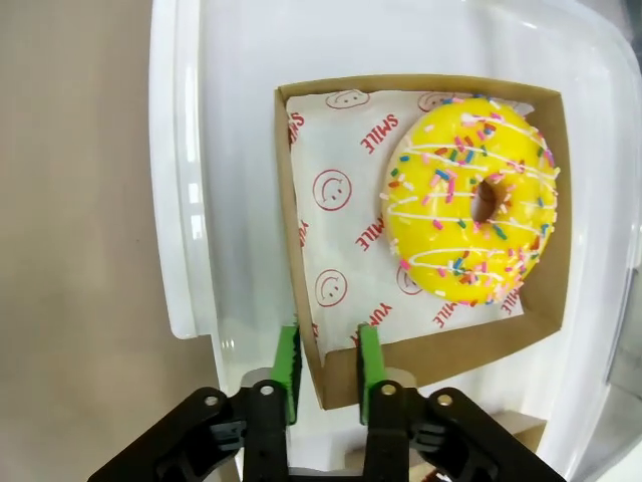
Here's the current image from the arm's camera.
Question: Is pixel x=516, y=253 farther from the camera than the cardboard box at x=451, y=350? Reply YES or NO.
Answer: NO

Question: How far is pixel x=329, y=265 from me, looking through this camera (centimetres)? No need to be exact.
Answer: 16 cm

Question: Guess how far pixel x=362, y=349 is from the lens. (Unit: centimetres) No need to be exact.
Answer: 13 cm

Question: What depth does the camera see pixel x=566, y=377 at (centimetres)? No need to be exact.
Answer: 22 cm

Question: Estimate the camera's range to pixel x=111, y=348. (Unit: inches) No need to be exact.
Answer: 6 in

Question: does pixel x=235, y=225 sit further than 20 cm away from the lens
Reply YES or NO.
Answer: NO

